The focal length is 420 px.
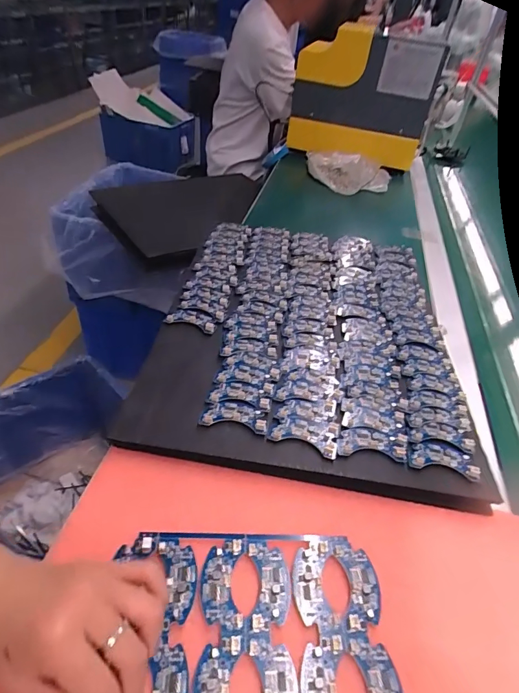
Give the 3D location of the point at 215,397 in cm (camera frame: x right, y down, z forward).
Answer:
(-4.5, 5.3, 43.2)

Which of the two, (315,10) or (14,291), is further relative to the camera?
(14,291)

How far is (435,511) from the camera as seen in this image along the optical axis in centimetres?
38.5

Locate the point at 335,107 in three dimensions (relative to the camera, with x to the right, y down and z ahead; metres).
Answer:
(0.192, -0.603, 1.062)

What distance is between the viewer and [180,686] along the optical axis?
27.1 centimetres

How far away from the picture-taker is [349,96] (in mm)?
1042

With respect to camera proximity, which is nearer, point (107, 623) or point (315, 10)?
point (107, 623)

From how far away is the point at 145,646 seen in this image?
0.247 metres

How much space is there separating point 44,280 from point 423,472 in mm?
1653

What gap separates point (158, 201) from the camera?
1272mm

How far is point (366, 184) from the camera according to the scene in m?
1.012

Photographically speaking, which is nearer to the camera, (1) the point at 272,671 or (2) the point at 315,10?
(1) the point at 272,671

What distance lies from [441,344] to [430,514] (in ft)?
0.784

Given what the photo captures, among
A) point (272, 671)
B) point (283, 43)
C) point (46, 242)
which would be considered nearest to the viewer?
point (272, 671)

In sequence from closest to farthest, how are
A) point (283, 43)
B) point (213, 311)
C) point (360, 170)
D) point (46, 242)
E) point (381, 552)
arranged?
point (381, 552)
point (213, 311)
point (360, 170)
point (46, 242)
point (283, 43)

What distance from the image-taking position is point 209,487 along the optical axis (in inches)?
15.08

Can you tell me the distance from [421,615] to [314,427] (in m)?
0.171

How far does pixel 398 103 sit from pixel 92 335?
3.544 ft

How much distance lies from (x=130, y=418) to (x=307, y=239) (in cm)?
46.6

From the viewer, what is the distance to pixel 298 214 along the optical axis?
104.1cm

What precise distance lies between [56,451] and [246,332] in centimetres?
93.1

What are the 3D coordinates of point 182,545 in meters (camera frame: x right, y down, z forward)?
(-0.062, 0.159, 0.337)

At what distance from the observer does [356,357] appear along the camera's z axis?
0.503 metres
